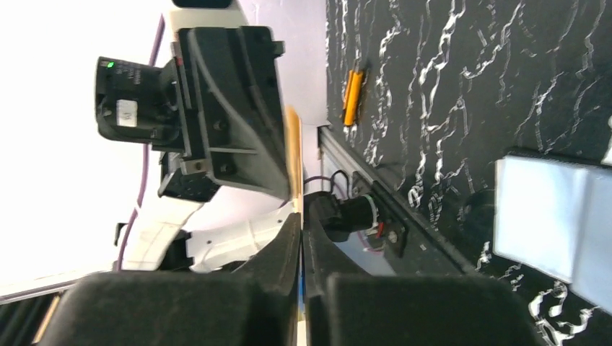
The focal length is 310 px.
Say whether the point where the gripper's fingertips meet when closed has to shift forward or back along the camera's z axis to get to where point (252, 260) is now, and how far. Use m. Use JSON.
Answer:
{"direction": "back", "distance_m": 0.062}

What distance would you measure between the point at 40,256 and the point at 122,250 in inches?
20.21

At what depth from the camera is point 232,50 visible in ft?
0.648

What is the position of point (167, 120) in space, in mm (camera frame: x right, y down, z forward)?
(-120, -48, 270)

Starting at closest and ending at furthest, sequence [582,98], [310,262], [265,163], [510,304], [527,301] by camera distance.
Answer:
[510,304] → [310,262] → [265,163] → [582,98] → [527,301]

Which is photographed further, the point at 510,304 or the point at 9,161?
the point at 9,161

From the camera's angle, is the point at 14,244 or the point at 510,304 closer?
the point at 510,304

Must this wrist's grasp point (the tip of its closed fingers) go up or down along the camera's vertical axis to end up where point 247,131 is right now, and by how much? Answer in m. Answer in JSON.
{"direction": "up", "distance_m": 0.045}

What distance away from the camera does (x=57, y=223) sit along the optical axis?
0.714 metres

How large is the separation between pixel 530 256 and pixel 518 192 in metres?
0.057

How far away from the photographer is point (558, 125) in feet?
0.788

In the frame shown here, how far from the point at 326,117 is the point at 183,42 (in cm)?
58.8

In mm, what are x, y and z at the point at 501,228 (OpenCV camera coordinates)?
(179, 48, 285)

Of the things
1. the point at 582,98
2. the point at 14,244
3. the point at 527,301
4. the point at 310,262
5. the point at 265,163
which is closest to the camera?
the point at 310,262

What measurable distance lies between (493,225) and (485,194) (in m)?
0.033

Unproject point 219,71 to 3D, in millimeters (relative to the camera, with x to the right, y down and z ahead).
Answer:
(-53, -64, 189)

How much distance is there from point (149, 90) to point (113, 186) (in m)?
0.561

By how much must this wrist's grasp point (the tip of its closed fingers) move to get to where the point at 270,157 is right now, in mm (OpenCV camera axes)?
(-17, -29, 22)

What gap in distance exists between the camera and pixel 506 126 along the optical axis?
0.932ft

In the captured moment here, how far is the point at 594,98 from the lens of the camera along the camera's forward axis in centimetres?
21.4

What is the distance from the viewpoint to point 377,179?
1.849 ft

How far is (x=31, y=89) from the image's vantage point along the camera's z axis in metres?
0.581

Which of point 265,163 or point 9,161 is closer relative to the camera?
point 265,163

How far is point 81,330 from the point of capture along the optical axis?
0.030 metres

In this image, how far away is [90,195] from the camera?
0.705 m

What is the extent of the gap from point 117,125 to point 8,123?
0.539 meters

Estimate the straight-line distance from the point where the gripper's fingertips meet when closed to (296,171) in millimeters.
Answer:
29
